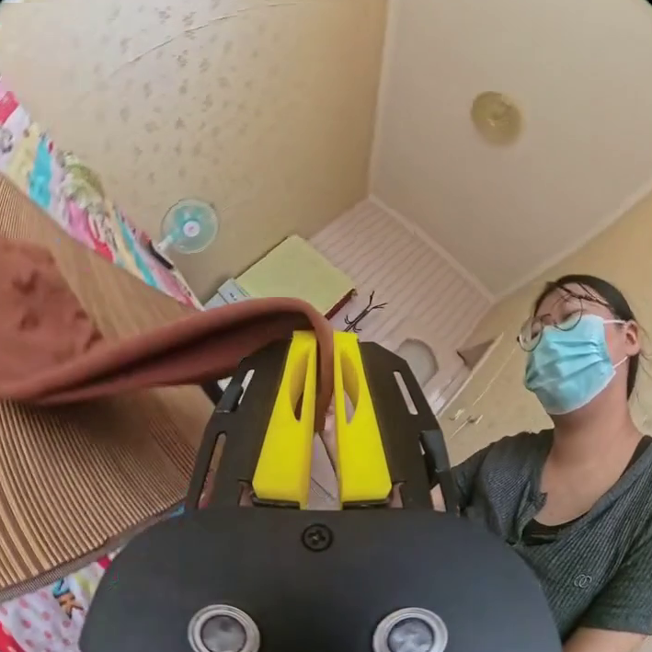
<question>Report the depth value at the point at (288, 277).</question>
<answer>3.28m.</answer>
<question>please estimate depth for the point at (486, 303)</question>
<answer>3.65m.</answer>
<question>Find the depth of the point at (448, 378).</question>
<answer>3.34m.</answer>
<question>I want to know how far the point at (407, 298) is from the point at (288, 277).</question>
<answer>1.67m.</answer>
